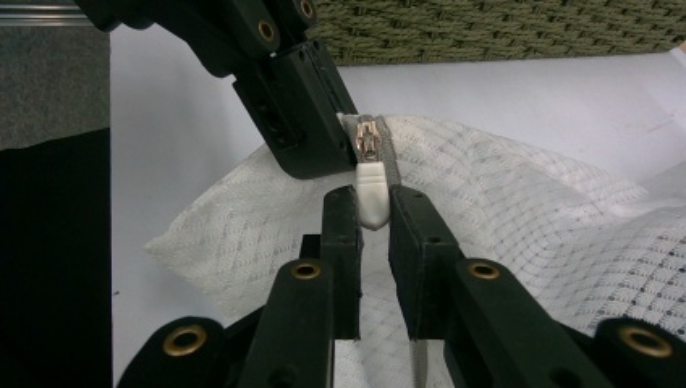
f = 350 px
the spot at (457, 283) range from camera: 0.063m
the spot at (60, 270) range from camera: 0.139m
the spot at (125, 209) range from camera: 0.153m
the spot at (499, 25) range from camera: 0.239m
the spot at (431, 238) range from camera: 0.070m
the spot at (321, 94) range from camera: 0.100m
